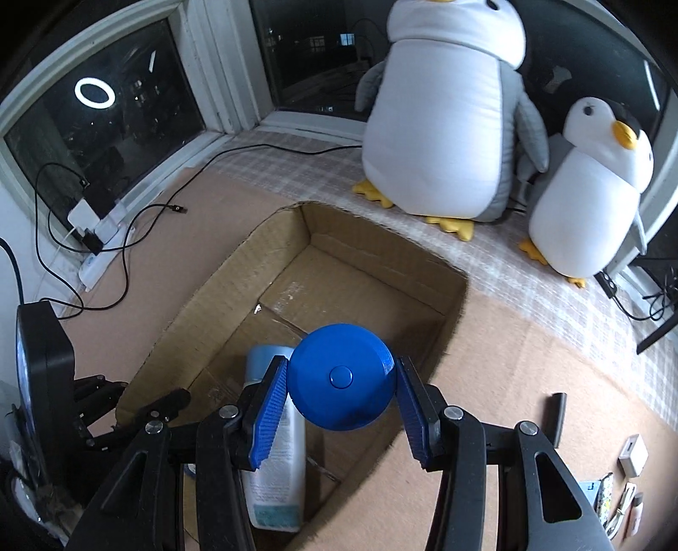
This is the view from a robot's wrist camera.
[request] What's the camera depth reading for point 345,72?
[reply] 582 mm.
[request] What's the camera depth reading for point 461,310?
[reply] 153 mm.
[request] What's the camera depth reading for point 473,405?
[reply] 181 mm.
[request] What's the camera depth reading for point 303,372?
[reply] 106 mm.
